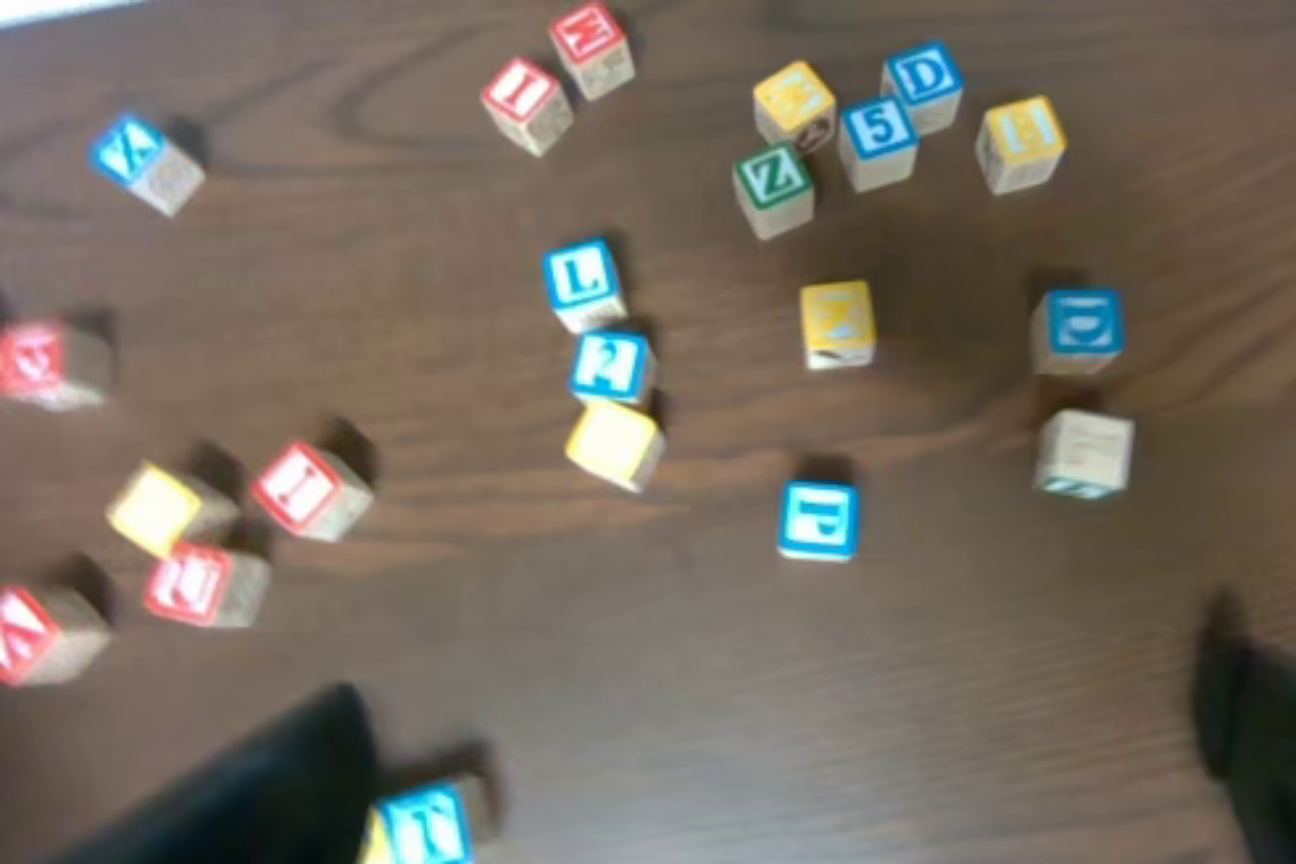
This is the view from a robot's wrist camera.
- Moving the yellow block at [1028, 138] away from the photo's centre by pulling: which side is the puller on, left or right?
= right
- Which object has less sideways clearance from the picture's left border, the yellow block at [1028, 138] or the blue-framed cube at [817, 504]?
= the blue-framed cube
